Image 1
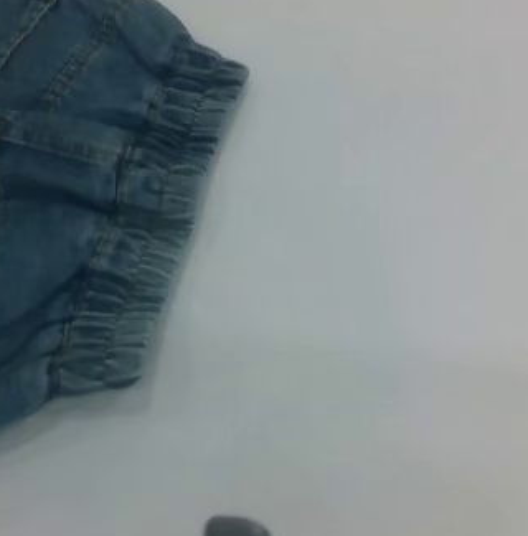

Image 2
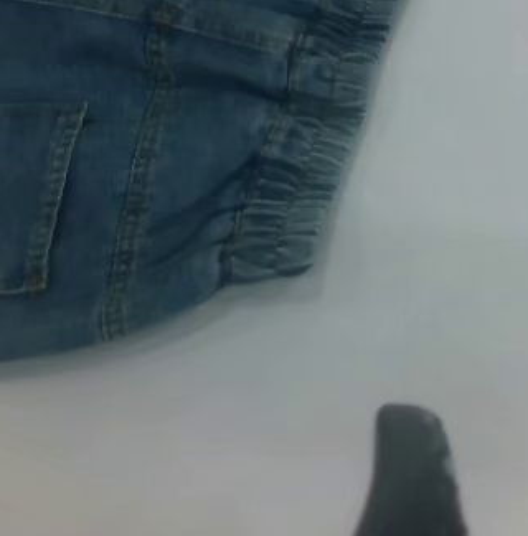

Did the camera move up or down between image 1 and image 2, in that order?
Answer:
down
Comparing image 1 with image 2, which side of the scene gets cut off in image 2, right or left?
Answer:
right
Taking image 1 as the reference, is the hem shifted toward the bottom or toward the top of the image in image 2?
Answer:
toward the top
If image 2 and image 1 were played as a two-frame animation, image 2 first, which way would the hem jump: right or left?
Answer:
left
